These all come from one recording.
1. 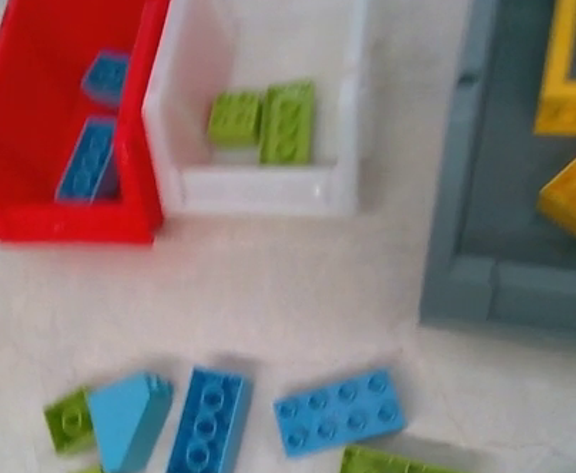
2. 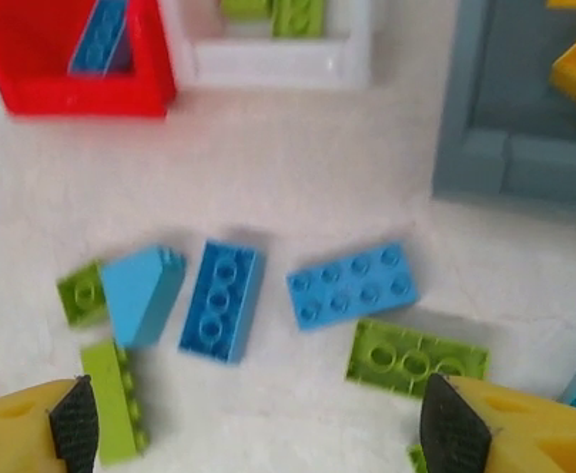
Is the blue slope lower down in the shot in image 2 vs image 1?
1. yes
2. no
2
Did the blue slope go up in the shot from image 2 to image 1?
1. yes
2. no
2
